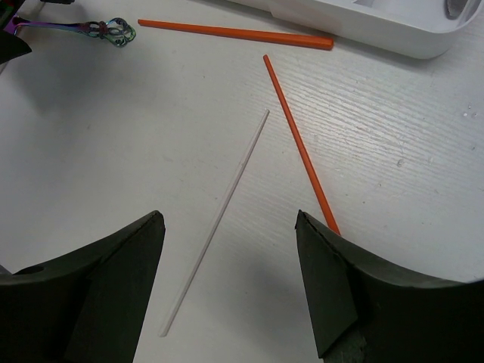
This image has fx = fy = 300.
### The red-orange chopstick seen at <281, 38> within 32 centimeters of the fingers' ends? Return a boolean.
true

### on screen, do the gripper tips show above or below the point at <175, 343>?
The gripper tips appear above the point at <175, 343> in the 2D image.

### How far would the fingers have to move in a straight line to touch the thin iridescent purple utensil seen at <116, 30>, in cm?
25.8 centimeters in a straight line.

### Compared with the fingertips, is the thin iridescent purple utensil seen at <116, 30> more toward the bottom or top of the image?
The thin iridescent purple utensil seen at <116, 30> is closer to the top edge than the fingertips.

